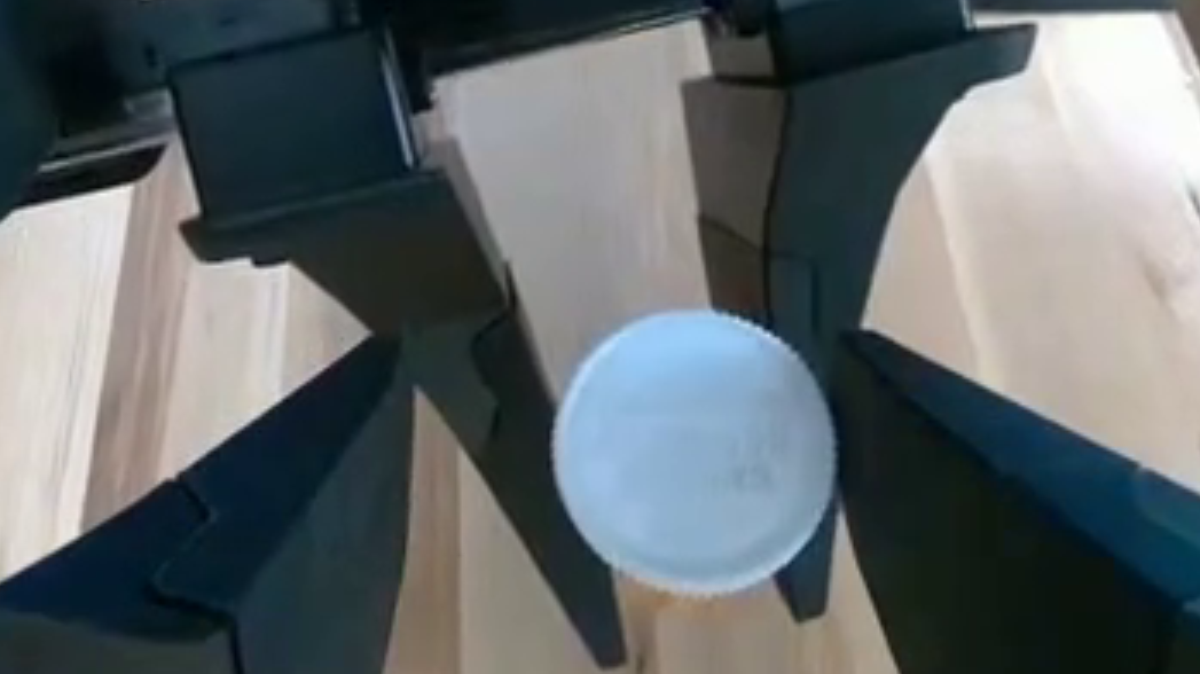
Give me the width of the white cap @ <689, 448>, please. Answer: Roughly 0.026 m
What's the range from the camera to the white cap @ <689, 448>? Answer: Roughly 0.101 m
